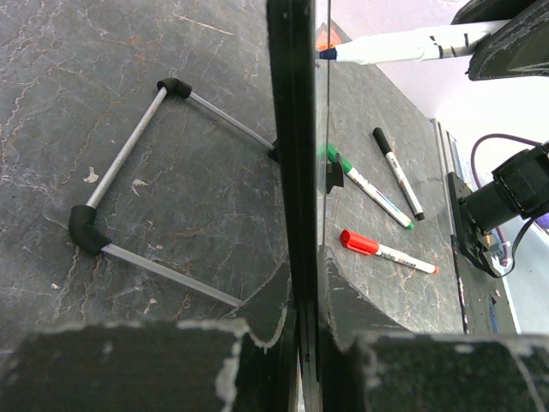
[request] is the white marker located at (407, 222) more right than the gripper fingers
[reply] Yes.
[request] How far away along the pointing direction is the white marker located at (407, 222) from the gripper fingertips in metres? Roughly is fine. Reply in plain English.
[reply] The white marker located at (407, 222): 0.17 meters.
